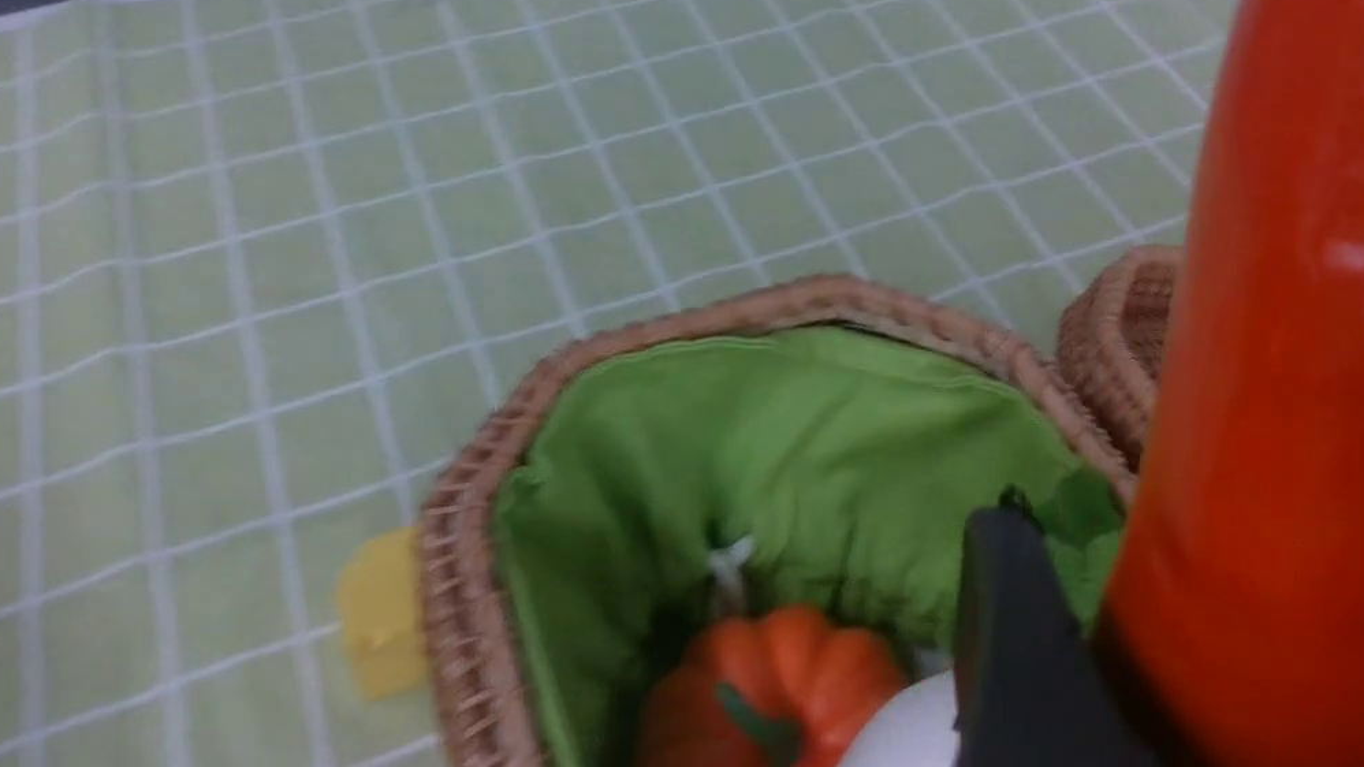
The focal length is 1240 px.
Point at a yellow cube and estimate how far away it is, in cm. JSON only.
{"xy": [377, 580], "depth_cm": 37.1}
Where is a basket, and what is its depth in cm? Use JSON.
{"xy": [468, 618], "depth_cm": 27.3}
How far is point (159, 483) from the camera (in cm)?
43.6
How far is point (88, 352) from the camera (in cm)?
47.7
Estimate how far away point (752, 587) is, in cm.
37.3
